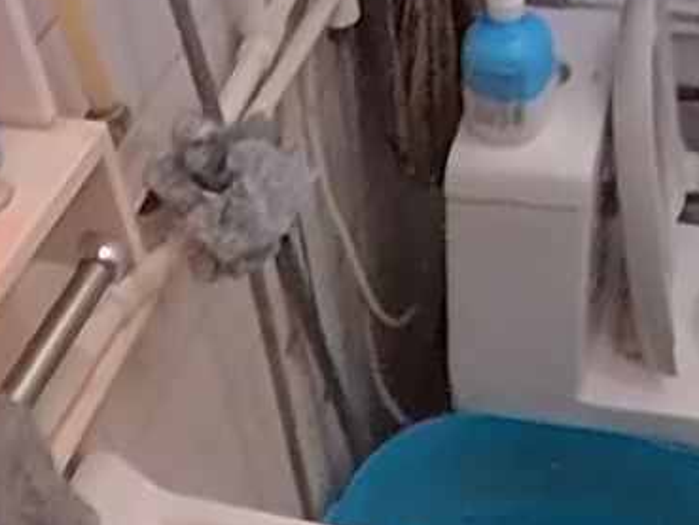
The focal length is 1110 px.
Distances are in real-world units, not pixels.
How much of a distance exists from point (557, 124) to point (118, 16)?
55.5 cm

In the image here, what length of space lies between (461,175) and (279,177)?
489mm

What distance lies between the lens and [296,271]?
3.895 ft

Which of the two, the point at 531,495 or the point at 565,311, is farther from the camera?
the point at 531,495

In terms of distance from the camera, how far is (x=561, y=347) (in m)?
1.322

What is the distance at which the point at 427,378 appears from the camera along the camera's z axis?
1.432 metres

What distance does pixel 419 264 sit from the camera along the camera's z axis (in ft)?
4.509

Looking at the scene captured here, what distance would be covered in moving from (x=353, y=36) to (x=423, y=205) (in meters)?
0.241

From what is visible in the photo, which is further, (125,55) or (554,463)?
(554,463)

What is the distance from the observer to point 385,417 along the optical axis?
142.0 centimetres

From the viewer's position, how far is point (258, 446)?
1076 millimetres

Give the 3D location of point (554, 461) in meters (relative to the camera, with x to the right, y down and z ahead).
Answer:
(0.271, 0.263, 1.451)

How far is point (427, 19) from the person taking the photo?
3.986 feet

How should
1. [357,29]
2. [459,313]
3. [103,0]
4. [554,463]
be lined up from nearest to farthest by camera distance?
[103,0]
[357,29]
[459,313]
[554,463]

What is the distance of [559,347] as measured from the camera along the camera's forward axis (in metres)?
1.323

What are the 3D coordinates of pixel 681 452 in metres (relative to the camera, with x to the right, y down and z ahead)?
(0.415, 0.237, 1.370)

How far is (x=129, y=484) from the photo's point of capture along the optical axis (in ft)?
2.522

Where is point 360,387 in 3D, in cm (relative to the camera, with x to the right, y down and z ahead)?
(1.5, 15.7, 138.7)

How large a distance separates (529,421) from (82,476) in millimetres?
765

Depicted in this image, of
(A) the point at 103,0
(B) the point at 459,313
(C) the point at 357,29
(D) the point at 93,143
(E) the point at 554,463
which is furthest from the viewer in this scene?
(E) the point at 554,463

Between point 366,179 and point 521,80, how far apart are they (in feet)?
0.773

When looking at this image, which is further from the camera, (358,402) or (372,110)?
(358,402)

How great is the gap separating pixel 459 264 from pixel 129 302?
1.974 feet
